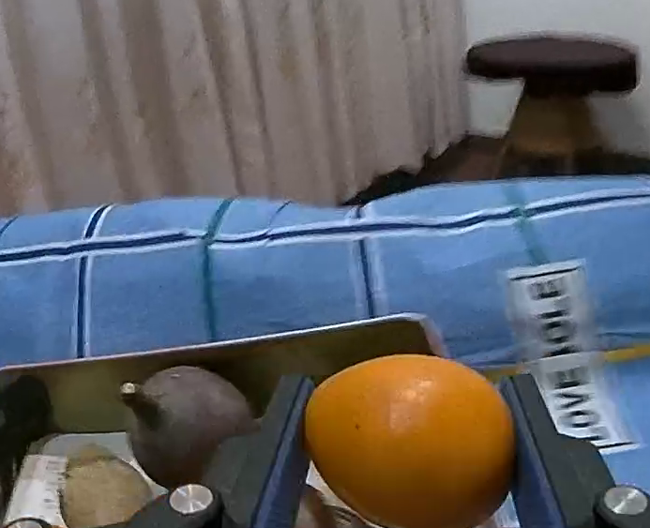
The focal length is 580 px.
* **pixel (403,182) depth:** 2165 mm
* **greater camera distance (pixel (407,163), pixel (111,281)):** pixel (407,163)
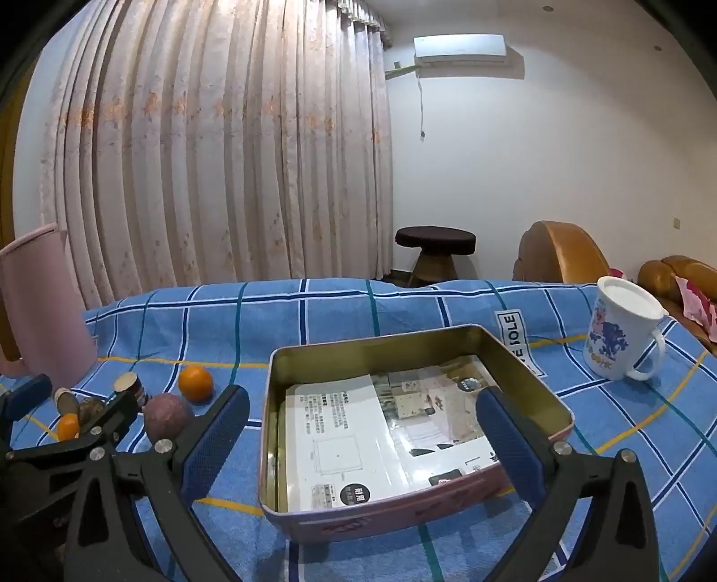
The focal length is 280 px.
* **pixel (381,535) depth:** 124 mm
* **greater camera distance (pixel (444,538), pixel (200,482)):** pixel (444,538)
